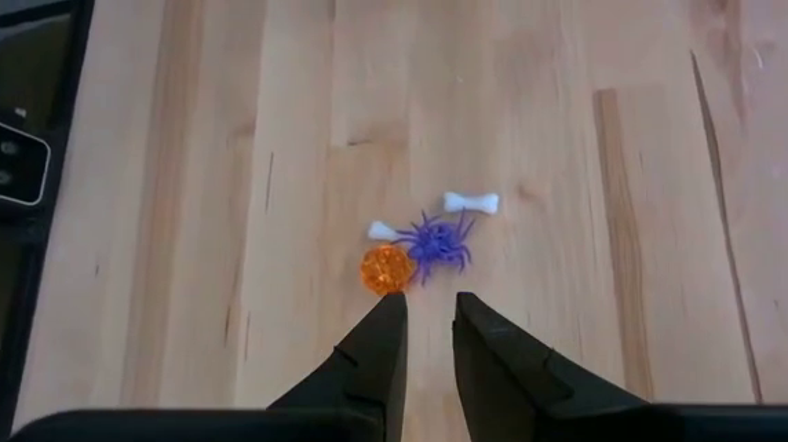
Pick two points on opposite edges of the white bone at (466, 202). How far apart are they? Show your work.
Physical size: about 2.5 cm
Edges: (444, 202), (497, 203)
Size in the image = sqrt((497 - 444)^2 + (203 - 202)^2) = 53 px
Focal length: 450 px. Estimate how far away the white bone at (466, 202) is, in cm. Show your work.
Depth = focal length * physical size / size in the image = 450 * 2.5 / 53 = 21.2 cm
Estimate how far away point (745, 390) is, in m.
0.165
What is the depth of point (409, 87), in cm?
23.3
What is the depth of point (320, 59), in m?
0.252
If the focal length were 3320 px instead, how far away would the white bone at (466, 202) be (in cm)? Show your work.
Depth = focal length * physical size / size in the image = 3320 * 2.5 / 53 = 156.6 cm
